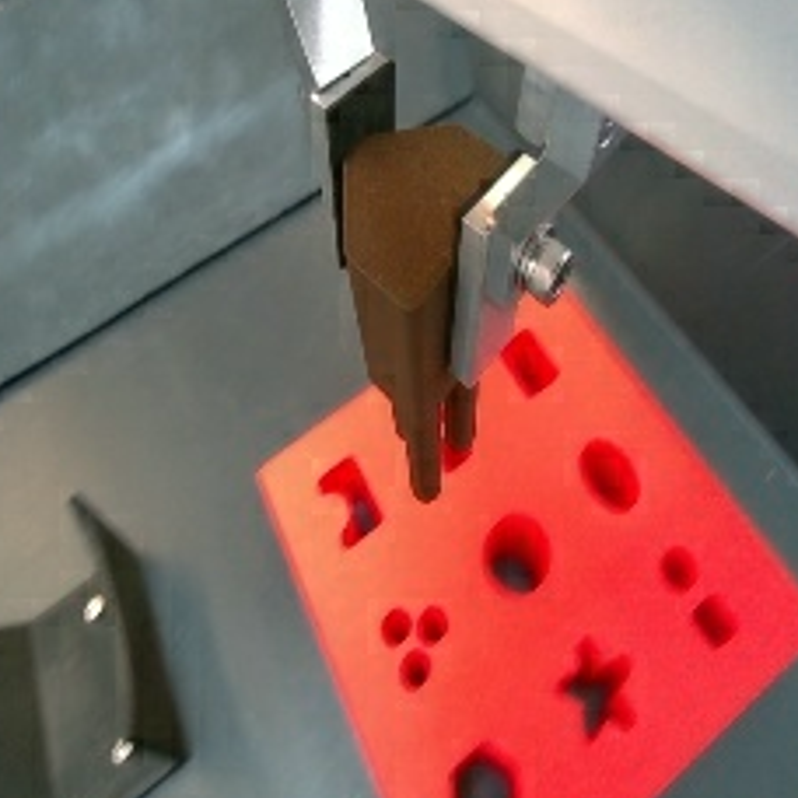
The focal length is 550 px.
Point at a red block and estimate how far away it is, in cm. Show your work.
Pixel: (582, 607)
Edge pixels: (352, 718), (694, 456)
Apparent size = sqrt((694 - 352)^2 + (718 - 456)^2) = 431 px
True size ≈ 22.6 cm
Distance = focal length * true size / apparent size = 550 * 22.6 / 431 = 28.8 cm
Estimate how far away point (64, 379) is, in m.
0.46
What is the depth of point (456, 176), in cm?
13.0
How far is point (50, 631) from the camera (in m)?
0.36
